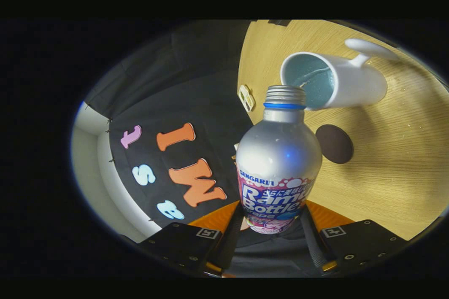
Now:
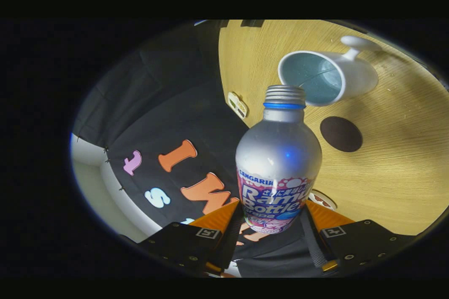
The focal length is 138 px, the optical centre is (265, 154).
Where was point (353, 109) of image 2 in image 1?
[353, 120]
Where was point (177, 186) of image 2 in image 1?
[166, 166]
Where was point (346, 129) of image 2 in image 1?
[339, 140]
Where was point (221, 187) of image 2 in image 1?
[208, 174]
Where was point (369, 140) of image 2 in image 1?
[360, 155]
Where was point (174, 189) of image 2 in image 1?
[162, 169]
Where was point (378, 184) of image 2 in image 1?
[360, 202]
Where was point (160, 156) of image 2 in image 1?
[159, 134]
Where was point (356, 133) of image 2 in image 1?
[348, 146]
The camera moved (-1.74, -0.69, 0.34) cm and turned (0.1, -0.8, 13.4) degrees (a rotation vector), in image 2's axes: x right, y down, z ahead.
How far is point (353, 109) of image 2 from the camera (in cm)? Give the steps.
Same point in image 1: (353, 120)
Lens distortion: too large to triangulate
Depth by eye ≈ 15.4 cm
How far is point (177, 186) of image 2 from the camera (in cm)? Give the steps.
Same point in image 1: (166, 166)
Lens distortion: too large to triangulate
Depth by eye ≈ 58.4 cm
